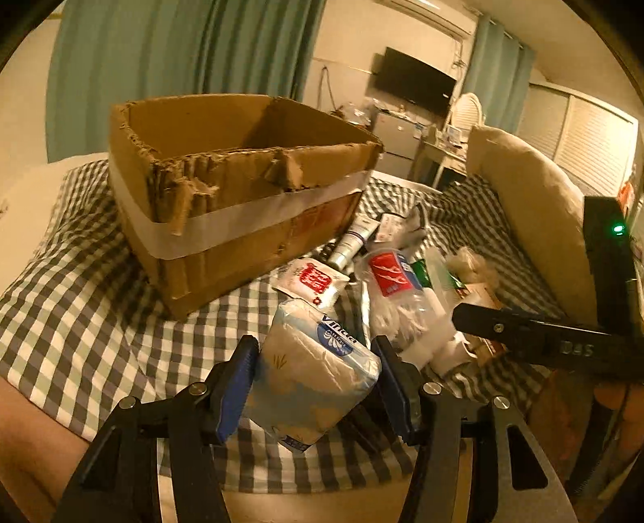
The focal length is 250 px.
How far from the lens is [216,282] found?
0.19 meters

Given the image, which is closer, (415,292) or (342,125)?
(415,292)

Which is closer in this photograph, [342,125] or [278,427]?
[278,427]

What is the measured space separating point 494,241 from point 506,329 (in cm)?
37.9

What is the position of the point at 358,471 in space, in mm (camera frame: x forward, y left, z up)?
(126, -27, -143)

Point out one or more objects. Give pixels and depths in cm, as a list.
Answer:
- tissue pack [313,372]: 8.8 cm
- cardboard box [225,193]: 13.7 cm

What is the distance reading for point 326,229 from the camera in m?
0.30

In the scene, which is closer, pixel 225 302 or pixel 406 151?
pixel 225 302

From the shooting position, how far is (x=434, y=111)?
180.2 centimetres

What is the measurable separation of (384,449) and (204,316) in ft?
0.60

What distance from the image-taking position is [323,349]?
8.8 centimetres

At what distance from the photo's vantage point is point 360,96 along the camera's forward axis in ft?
5.76

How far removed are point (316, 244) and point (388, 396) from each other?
24.0cm

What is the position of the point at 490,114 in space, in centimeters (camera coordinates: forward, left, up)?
(173.8, -166.3, 147.3)

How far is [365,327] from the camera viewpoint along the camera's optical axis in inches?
8.35

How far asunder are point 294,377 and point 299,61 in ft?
7.34

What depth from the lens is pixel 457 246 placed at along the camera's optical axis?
425mm

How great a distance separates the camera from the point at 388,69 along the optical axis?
1574 millimetres
